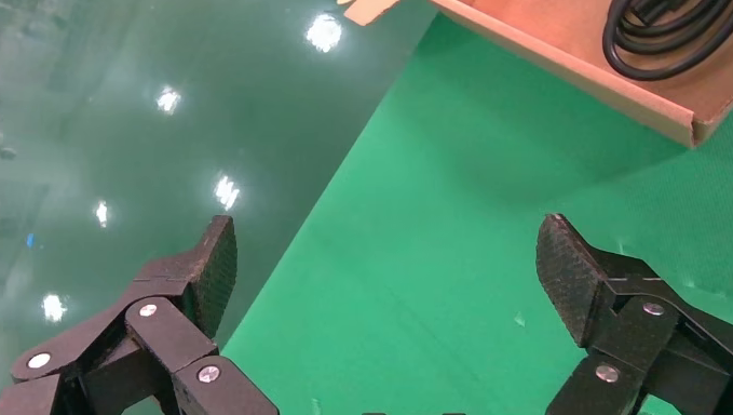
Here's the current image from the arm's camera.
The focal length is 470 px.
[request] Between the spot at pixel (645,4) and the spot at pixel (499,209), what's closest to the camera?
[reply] The spot at pixel (645,4).
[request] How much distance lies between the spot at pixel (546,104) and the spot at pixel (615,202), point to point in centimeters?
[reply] Approximately 7.6 centimeters.
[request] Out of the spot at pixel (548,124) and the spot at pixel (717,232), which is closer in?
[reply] The spot at pixel (717,232).
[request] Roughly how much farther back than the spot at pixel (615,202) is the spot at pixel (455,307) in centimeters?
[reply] Approximately 5.4 centimeters.
